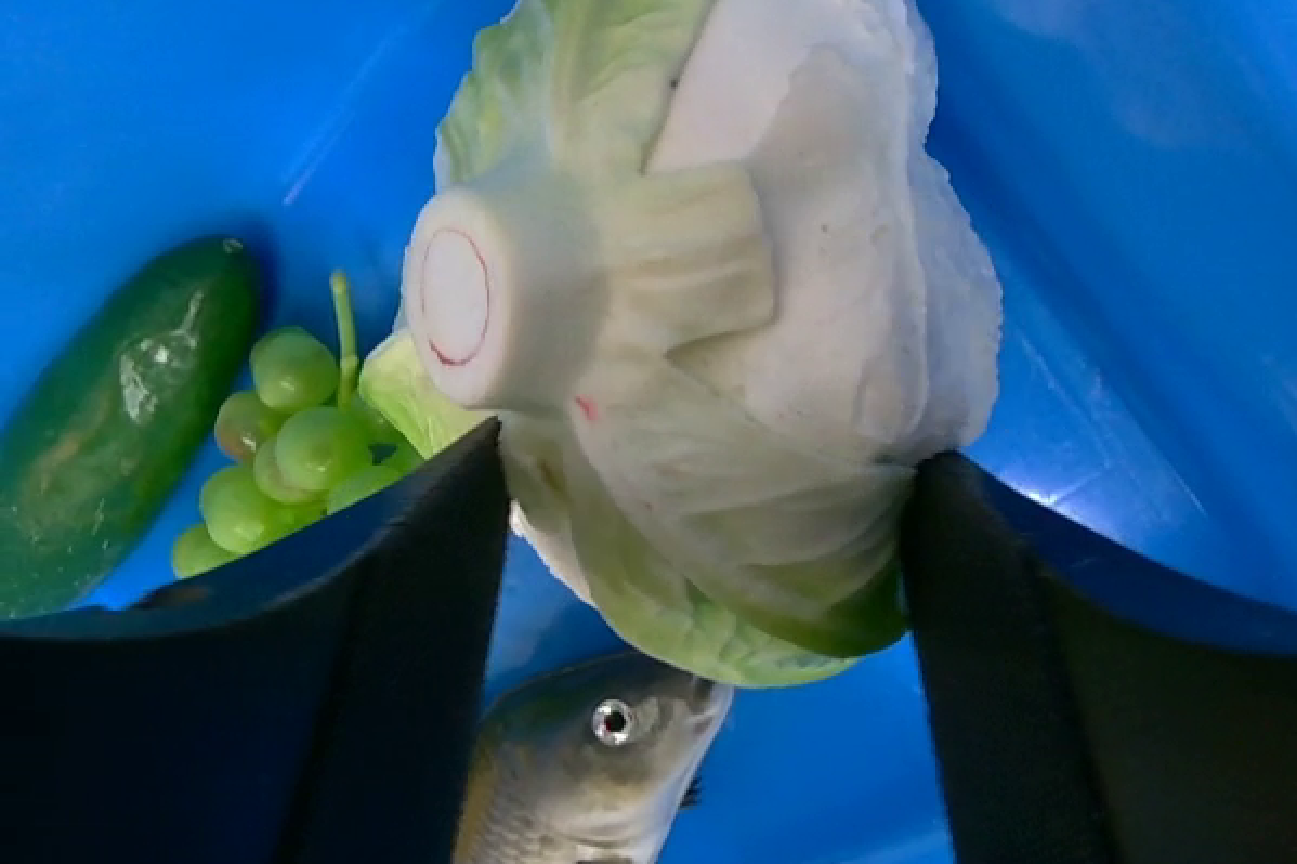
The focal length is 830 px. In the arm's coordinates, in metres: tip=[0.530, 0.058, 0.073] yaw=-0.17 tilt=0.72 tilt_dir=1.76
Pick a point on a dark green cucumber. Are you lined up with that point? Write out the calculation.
Dark green cucumber: at (102, 436)
Spot straight below the gripper: (673, 481)
Offset right in the picture ≈ -0.181 m
Offset up in the picture ≈ -0.016 m (measured in the arm's xy plane; from this camera angle, the point appears above the landing spot)
Picture right, in the arm's axes = (cos(yaw), sin(yaw)) = (cos(-0.17), sin(-0.17)) = (0.986, -0.169)
Picture up, in the arm's axes = (-sin(yaw), cos(yaw)) = (0.169, 0.986)
Move = offset right × picture right + offset up × picture up = -0.181 × (0.986, -0.169) + (-0.016) × (0.169, 0.986) = (-0.181, 0.015) m
Goal = tip + move = (0.530, 0.058) + (-0.181, 0.015) = (0.349, 0.073) m
Distance to move = √((-0.181)² + 0.015²) = 0.182 m
Lined up (within 0.02 m)? 0.182 ≥ 0.02, so no
